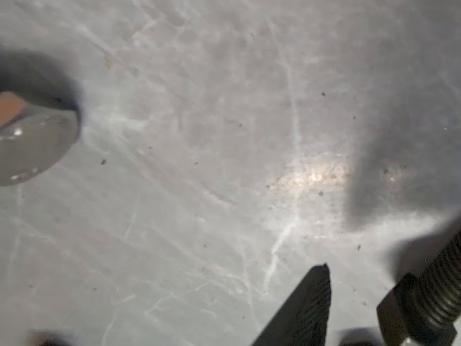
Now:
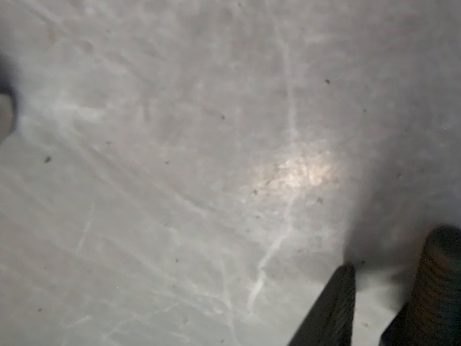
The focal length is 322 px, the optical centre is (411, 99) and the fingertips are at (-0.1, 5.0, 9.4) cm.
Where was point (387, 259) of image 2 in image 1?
[379, 244]
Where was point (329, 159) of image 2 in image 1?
[327, 159]
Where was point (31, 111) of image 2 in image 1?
[91, 123]
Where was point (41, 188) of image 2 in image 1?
[98, 186]
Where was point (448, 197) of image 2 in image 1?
[428, 190]
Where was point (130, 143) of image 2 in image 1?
[167, 148]
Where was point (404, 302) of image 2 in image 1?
[396, 282]
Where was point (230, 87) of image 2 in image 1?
[246, 100]
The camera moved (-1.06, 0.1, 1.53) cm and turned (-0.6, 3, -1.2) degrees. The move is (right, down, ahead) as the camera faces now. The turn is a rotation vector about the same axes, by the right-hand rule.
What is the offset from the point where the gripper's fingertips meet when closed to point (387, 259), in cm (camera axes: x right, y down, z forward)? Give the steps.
In image 1: (379, 244)
Lens distortion: small
Without the rotation = (379, 244) rotated by (0.6, -3, 1.2) degrees = (359, 240)
Shift in x = 359 - 387 = -28 px
Pixels from centre = 359 - 411 = -52 px
Depth = (focal length * move right - pixels from centre * move ahead) / shift = (322 * (-1.06) - (-52) * 1.53) / (-28) = (-341.32 - (-79.56)) / (-28) = -261.76 / (-28) = 9.3 cm
Right of the camera ≈ -0.7 cm
Down from the camera ≈ 4.3 cm
Offset = (right, down, depth) - fingertips = (-0.7, 4.3, 9.3) - (-0.1, 5.0, 9.4) = (-0.6, -0.7, -0.1) cm
If I closed now, would that point be between the fingertips? yes
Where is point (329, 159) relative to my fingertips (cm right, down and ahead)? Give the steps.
In image 1: (327, 159)
Lens distortion: small
Without the rotation = (327, 159) rotated by (0.6, -3, 1.2) degrees = (308, 154)
Shift in x = 308 - 329 = -21 px
Pixels from centre = 308 - 411 = -103 px
Depth = (focal length * move right - pixels from centre * move ahead) / shift = (322 * (-1.06) - (-103) * 1.53) / (-21) = (-341.32 - (-157.59)) / (-21) = -183.73 / (-21) = 8.7 cm
Right of the camera = (x - centre x) * depth / focal length = (329 - 411) * 8.7 / 322 = -2.2 cm
Down from the camera = (y - centre y) * depth / focal length = (159 - 99) * 8.7 / 322 = 1.6 cm
Offset = (right, down, depth) - fingertips = (-2.2, 1.6, 8.7) - (-0.1, 5.0, 9.4) = (-2.1, -3.4, -0.7) cm
If I closed now, would that point be between the fingertips? no
